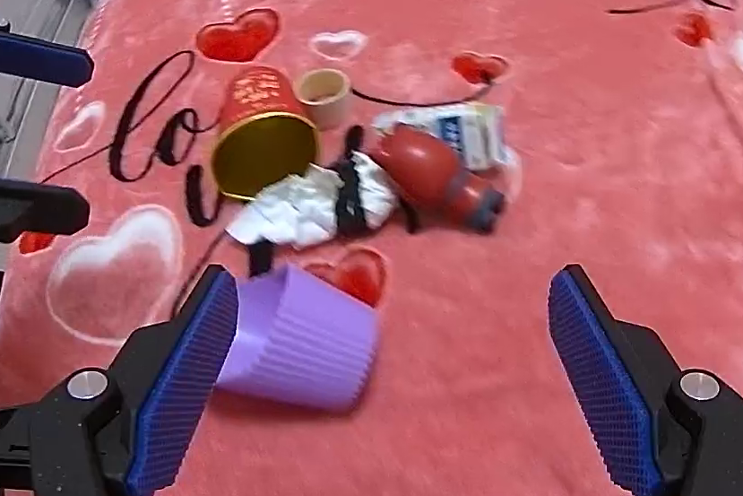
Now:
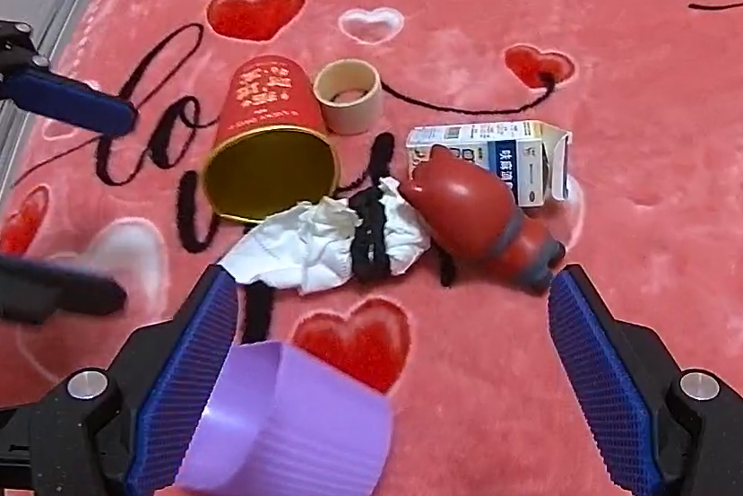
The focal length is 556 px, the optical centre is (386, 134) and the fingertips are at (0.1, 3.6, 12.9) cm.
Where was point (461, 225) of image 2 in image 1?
[420, 180]
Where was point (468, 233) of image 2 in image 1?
[426, 185]
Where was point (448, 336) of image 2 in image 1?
[416, 269]
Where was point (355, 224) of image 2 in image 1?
[337, 185]
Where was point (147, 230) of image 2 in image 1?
[161, 213]
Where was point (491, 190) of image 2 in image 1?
[442, 153]
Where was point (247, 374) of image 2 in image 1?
[256, 299]
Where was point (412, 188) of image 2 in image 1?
[381, 153]
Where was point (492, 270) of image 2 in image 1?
[447, 215]
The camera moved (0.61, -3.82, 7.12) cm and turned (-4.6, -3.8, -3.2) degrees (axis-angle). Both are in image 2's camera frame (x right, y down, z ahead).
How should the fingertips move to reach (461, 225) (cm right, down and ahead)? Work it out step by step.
Match in image 1: (420, 180)
Lens distortion: small
With the camera's turn undone = (420, 180) rotated by (4.6, 3.8, 3.2) degrees = (456, 138)
Shift in y = 138 - 225 = -87 px
Pixels from centre = 138 - 134 = 4 px
Depth = (focal length × move down - pixels from centre × move ahead) / shift = (556 × (-3.82) - 4 × 7.12) / (-87) = (-2123.92 - 28.48) / (-87) = -2152.4 / (-87) = 24.7 cm
Right of the camera = (x - centre x) × depth / focal length = (461 - 386) × 24.7 / 556 = 3.3 cm
Down from the camera = (y - centre y) × depth / focal length = (225 - 134) × 24.7 / 556 = 4.0 cm
Offset = (right, down, depth) - fingertips = (3.3, 4.0, 24.7) - (0.1, 3.6, 12.9) = (3.2, 0.4, 11.8) cm
Between the fingers? no
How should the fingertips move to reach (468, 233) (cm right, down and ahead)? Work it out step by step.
Match in image 1: (426, 185)
Lens distortion: small
With the camera's turn undone = (426, 185) rotated by (4.6, 3.8, 3.2) degrees = (461, 144)
Shift in y = 144 - 233 = -89 px
Pixels from centre = 144 - 134 = 10 px
Depth = (focal length × move down - pixels from centre × move ahead) / shift = (556 × (-3.82) - 10 × 7.12) / (-89) = (-2123.92 - 71.2) / (-89) = -2195.12 / (-89) = 24.7 cm
Right of the camera = (x - centre x) × depth / focal length = (468 - 386) × 24.7 / 556 = 3.6 cm
Down from the camera = (y - centre y) × depth / focal length = (233 - 134) × 24.7 / 556 = 4.4 cm
Offset = (right, down, depth) - fingertips = (3.6, 4.4, 24.7) - (0.1, 3.6, 12.9) = (3.5, 0.8, 11.8) cm
Between the fingers? no
